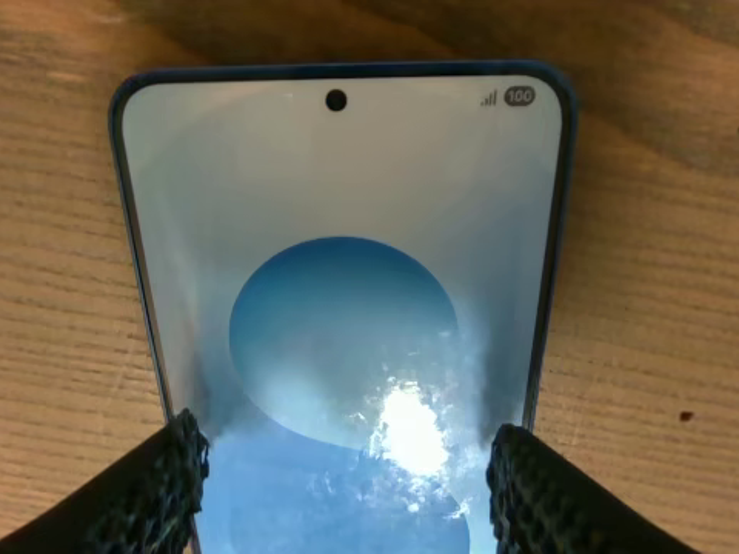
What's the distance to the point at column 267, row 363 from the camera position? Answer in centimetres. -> 9.5 centimetres.
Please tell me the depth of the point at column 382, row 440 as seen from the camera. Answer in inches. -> 4.0 inches.
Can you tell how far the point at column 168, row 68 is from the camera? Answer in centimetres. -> 8.2 centimetres.
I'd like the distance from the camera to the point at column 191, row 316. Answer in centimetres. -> 9.2 centimetres.
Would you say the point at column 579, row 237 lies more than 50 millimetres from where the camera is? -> Yep.
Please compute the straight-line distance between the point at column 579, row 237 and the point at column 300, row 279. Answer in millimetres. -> 53 millimetres.
